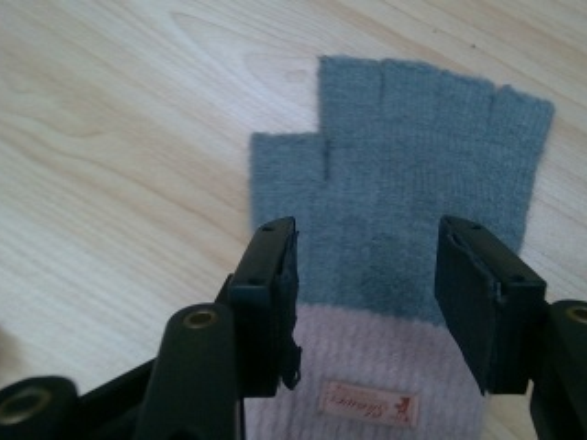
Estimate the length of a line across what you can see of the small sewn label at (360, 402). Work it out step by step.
Actual span ≈ 3.1 cm
Opposite edges: (322, 396), (416, 412)
Apparent span = √((416 - 322)² + (412 - 396)²) = 95 px
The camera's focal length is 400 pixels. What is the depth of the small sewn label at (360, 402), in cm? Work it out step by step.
Depth = focal length · actual span / apparent span = 400 · 3.1 / 95 = 13.1 cm
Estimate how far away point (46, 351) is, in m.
0.149
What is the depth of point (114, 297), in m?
0.153
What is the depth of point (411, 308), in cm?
13.7
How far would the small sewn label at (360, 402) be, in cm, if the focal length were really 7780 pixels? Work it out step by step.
Depth = focal length · actual span / apparent span = 7780 · 3.1 / 95 = 253.9 cm
